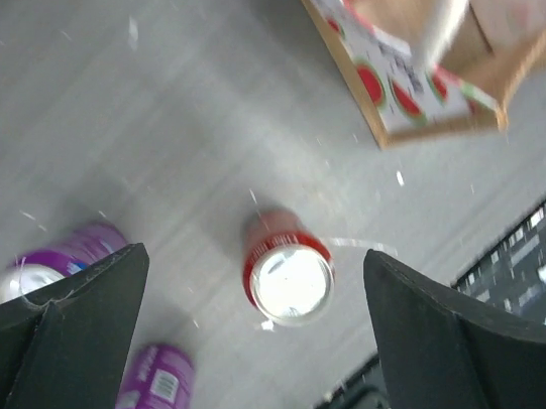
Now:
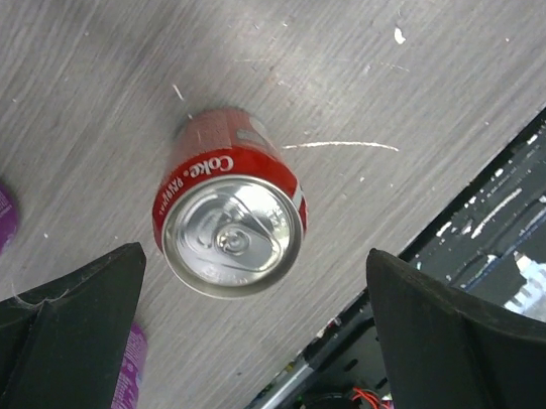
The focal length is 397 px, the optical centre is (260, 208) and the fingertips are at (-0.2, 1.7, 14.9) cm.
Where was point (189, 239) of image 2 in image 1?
[266, 281]
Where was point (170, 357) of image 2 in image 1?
[208, 396]
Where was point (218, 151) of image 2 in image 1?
[288, 231]
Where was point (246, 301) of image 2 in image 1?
[275, 355]
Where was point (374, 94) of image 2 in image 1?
[382, 213]
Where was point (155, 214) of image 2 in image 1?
[248, 265]
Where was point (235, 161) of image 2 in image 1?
[298, 239]
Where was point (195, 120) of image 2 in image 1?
[263, 215]
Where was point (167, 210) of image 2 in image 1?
[256, 262]
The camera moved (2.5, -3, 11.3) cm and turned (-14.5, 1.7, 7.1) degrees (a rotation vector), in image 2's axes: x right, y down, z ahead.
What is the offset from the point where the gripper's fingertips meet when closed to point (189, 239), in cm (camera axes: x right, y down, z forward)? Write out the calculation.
Match in image 1: (266, 281)
Lens distortion: small
With the camera's turn undone = (266, 281) rotated by (14.5, -1.7, -7.1) degrees = (257, 179)
Parallax in x = 257 - 189 = 68 px
Pixels from centre = 257 - 260 = -3 px
Depth = (focal length × move right - pixels from centre × move ahead) / parallax = (397 × 2.5 - (-3) × 11.3) / 68 = (992.5 - (-33.9)) / 68 = 1026.4 / 68 = 15.1 cm
Right of the camera = (x - centre x) × depth / focal length = (189 - 260) × 15.1 / 397 = -2.7 cm
Down from the camera = (y - centre y) × depth / focal length = (239 - 208) × 15.1 / 397 = 1.2 cm
Offset = (right, down, depth) - fingertips = (-2.7, 1.2, 15.1) - (-0.2, 1.7, 14.9) = (-2.5, -0.5, 0.2) cm
Between the fingers? maybe
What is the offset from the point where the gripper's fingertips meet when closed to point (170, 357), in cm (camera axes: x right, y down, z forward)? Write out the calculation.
Match in image 1: (208, 396)
Lens distortion: small
With the camera's turn undone = (208, 396) rotated by (14.5, -1.7, -7.1) degrees = (217, 290)
Parallax in y = 290 - 357 = -67 px
Pixels from centre = 290 - 208 = 82 px
Depth = (focal length × move down - pixels from centre × move ahead) / parallax = (397 × (-3) - 82 × 11.3) / (-67) = (-1191 - 926.6) / (-67) = -2117.6 / (-67) = 31.6 cm
Right of the camera ≈ -7.3 cm
Down from the camera ≈ 12.0 cm
Offset = (right, down, depth) - fingertips = (-7.3, 12.0, 31.6) - (-0.2, 1.7, 14.9) = (-7.1, 10.3, 16.7) cm
Between the fingers? no
